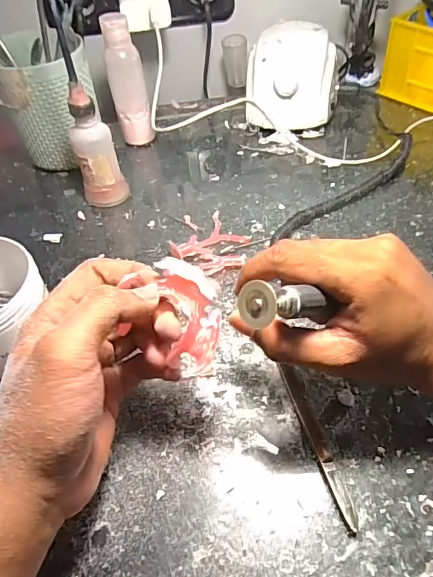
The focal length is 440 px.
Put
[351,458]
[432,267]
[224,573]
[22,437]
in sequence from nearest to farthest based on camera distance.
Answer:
1. [22,437]
2. [224,573]
3. [351,458]
4. [432,267]

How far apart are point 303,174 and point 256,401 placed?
284 millimetres

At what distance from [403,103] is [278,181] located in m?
0.235

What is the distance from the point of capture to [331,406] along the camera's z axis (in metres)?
0.296

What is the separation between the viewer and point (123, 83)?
0.503 meters

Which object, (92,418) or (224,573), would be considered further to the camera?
(224,573)

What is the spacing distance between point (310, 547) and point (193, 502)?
0.243ft

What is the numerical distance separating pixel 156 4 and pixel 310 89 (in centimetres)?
18.6

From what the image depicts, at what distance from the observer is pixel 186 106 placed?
1.993 feet

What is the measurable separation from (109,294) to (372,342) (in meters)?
0.134

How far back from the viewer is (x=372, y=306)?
21.5 cm

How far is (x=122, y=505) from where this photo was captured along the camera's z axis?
26.3 cm

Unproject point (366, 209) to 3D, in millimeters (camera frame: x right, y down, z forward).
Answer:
(151, -78, 443)

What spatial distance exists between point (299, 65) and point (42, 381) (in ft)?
1.539

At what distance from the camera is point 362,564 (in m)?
0.228

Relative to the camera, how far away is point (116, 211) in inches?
18.37

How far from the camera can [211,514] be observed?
0.255 metres

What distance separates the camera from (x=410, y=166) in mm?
487

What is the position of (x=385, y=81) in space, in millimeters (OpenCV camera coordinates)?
(221, -267, 586)

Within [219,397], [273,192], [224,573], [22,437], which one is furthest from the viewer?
[273,192]

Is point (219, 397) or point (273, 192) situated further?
point (273, 192)

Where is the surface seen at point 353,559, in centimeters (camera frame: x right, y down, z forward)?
(7.7, 15.2, 23.0)

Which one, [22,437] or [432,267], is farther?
[432,267]
